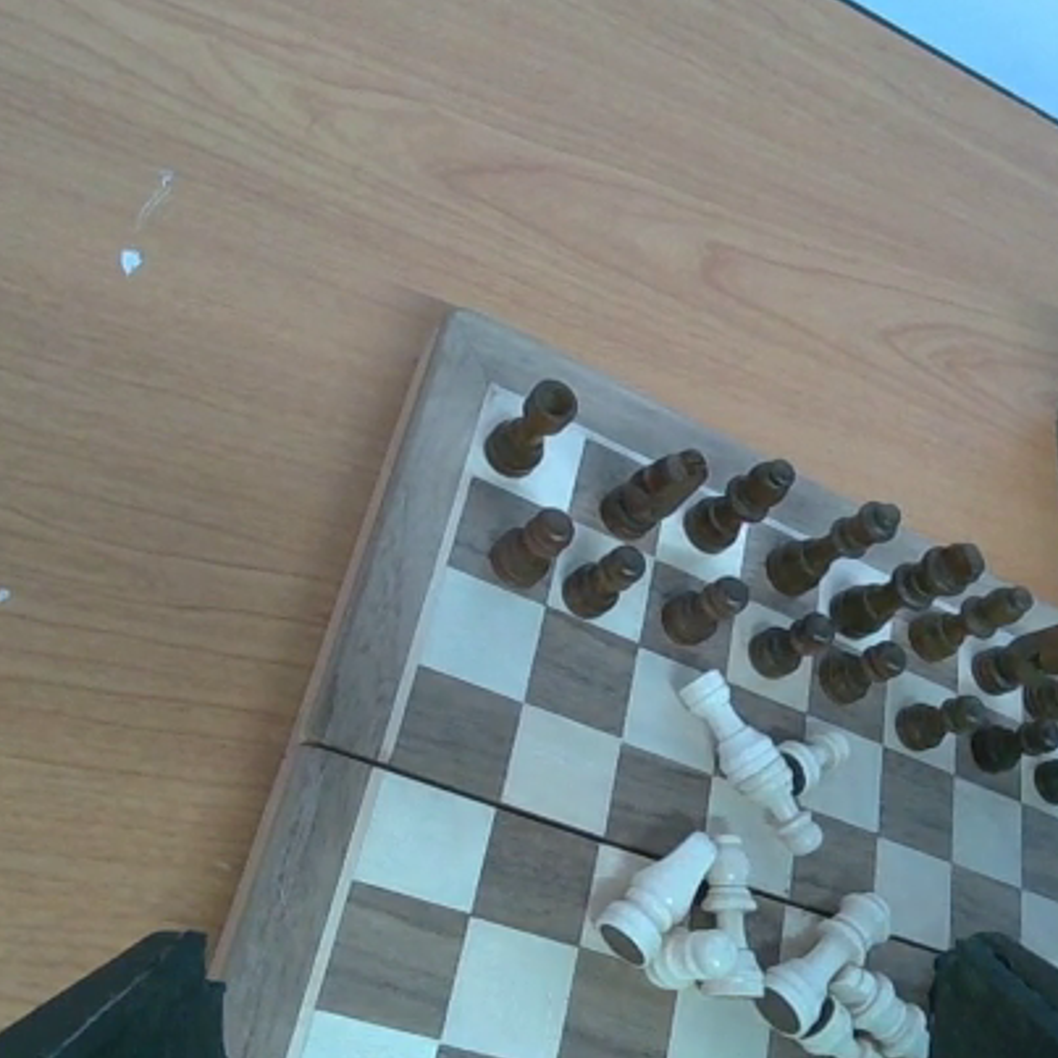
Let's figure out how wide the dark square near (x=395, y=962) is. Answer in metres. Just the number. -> 0.030
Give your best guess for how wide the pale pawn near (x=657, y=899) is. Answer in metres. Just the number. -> 0.016
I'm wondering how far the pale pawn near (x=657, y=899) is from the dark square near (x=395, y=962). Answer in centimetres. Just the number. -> 6.6
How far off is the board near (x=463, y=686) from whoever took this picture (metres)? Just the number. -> 0.270
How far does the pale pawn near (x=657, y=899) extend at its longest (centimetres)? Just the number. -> 3.8
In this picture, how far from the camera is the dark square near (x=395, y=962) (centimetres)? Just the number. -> 23.9
